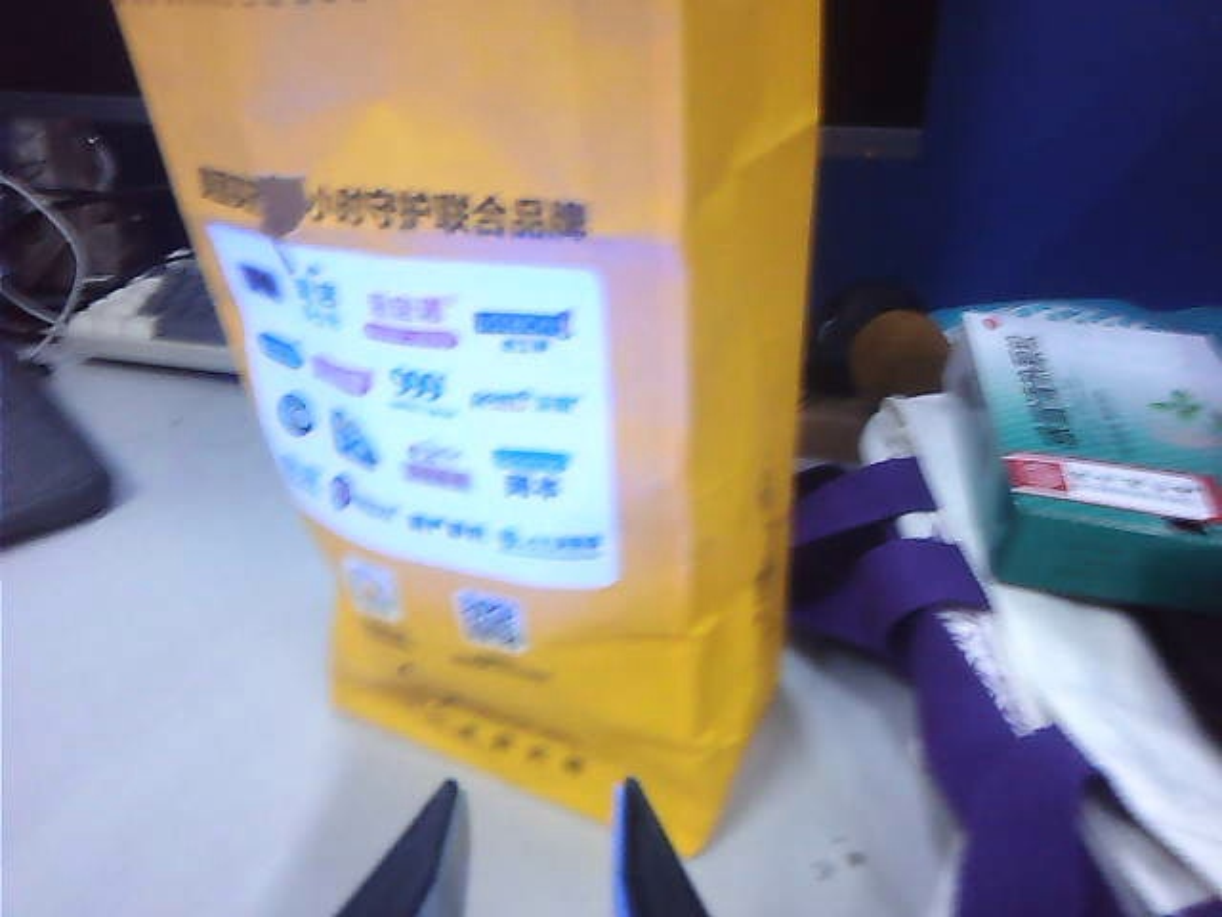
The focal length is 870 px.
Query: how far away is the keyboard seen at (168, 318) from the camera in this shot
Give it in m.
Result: About 0.621 m.
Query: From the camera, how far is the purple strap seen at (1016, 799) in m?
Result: Approximately 0.248 m.
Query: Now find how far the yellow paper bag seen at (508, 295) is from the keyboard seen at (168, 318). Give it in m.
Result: Estimated: 0.527 m.
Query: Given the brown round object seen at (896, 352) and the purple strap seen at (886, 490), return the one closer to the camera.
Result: The purple strap, by the look of it.
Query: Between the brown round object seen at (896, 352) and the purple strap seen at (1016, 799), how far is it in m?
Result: Best guess: 0.266 m.
